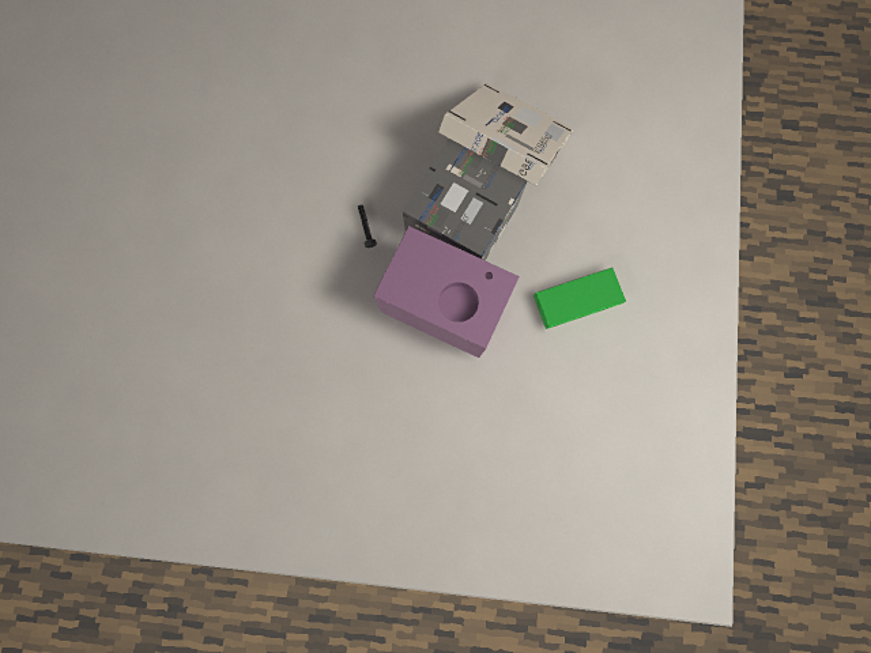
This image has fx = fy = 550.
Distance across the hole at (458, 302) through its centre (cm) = 3
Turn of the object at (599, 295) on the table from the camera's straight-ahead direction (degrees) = 70
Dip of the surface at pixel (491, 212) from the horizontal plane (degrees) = 0
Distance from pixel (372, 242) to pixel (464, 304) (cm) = 12
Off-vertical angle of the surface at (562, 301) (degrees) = 90
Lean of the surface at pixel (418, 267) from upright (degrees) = 90
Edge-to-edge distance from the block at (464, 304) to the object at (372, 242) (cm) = 3
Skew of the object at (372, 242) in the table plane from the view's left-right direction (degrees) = 75
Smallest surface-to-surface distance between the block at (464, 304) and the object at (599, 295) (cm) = 2
